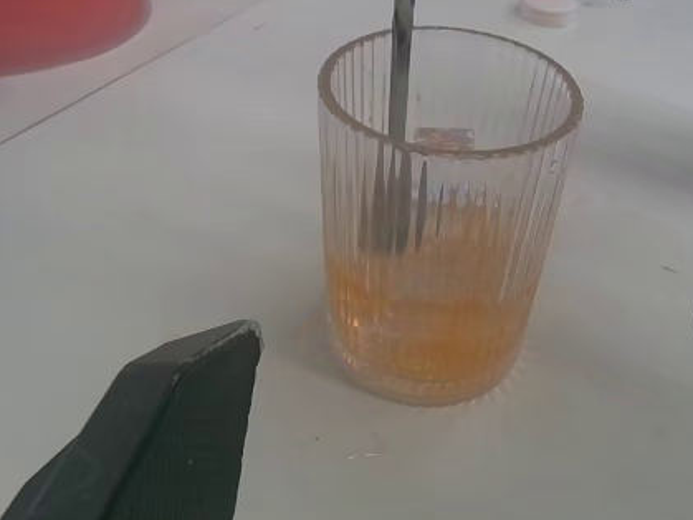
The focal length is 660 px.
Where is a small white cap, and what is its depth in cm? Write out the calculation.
Pixel: (544, 7)
Edge pixels: (520, 1), (574, 14)
Size in the image = √((574 − 520)² + (14 − 1)²) = 56 px
True size ≈ 3.6 cm
Distance = focal length × true size ÷ size in the image = 660 × 3.6 ÷ 56 = 42.4 cm
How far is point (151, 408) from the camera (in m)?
0.068
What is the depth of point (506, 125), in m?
0.195
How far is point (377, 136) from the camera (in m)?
0.152
